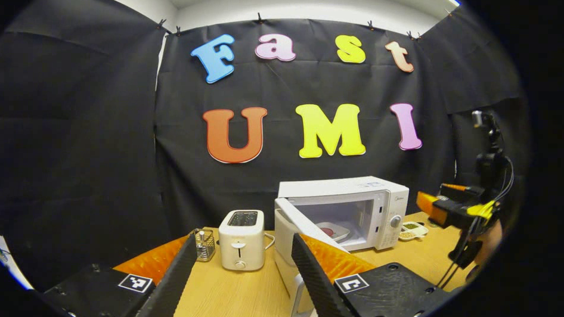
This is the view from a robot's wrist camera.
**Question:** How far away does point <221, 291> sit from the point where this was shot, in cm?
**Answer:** From where the picture was taken, point <221, 291> is about 32.4 centimetres away.

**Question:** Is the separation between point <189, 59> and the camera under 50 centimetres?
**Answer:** no

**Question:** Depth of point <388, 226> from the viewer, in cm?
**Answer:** Point <388, 226> has a depth from the camera of 46.3 centimetres.

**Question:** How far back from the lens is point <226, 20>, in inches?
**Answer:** The z-distance from the camera to point <226, 20> is 34.9 inches.

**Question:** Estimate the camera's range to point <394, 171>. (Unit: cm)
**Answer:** The distance between the lens and point <394, 171> is 85.6 centimetres.

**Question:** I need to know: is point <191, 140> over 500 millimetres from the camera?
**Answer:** yes

